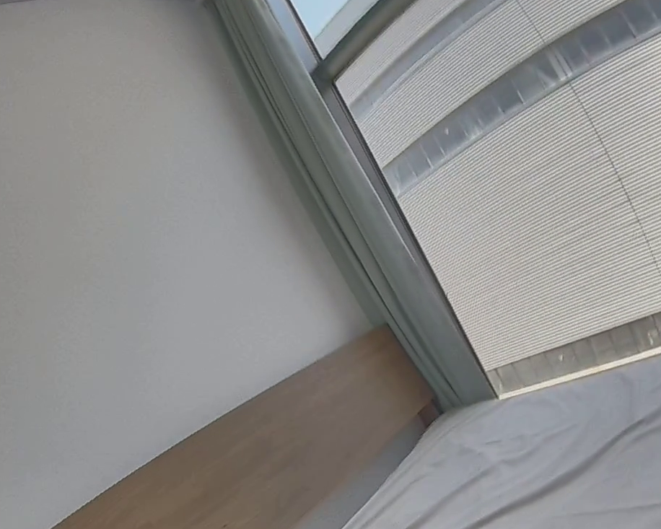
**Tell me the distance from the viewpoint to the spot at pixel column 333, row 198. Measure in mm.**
1619

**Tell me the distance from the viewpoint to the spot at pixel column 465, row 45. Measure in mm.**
1283

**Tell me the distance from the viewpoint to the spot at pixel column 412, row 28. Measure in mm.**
1427

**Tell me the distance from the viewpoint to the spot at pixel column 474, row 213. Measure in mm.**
1367

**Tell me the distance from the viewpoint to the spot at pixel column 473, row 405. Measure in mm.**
1376

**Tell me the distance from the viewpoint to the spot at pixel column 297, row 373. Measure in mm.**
1288

